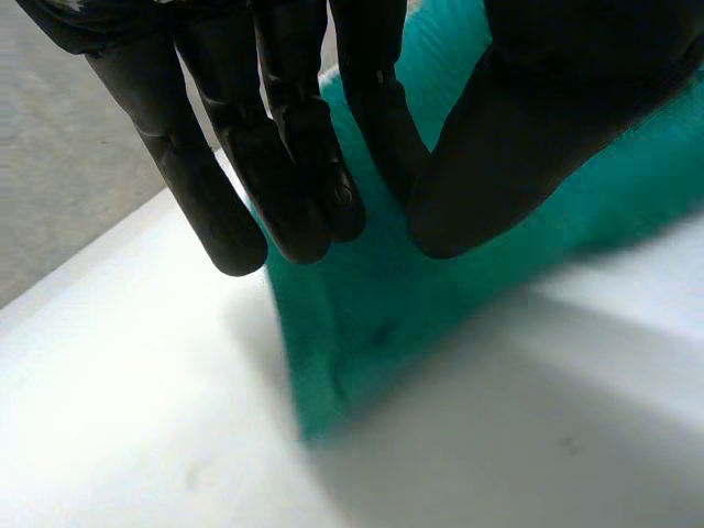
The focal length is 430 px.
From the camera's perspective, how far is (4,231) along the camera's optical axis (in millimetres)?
512

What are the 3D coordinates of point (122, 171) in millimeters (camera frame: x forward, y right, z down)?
(561, -301, -127)

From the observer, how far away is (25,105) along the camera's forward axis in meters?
0.494

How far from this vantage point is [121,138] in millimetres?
552

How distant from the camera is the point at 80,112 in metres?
0.522

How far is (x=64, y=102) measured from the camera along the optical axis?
51.2cm

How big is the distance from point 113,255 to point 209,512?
14.31 inches

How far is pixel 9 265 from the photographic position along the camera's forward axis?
0.521m

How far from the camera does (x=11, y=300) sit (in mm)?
528

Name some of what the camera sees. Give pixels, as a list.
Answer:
- towel [363, 331]

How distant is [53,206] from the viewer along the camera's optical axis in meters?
0.531

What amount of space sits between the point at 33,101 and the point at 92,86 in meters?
0.066

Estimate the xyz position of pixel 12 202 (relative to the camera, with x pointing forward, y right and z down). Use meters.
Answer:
(0.509, -0.405, -0.077)
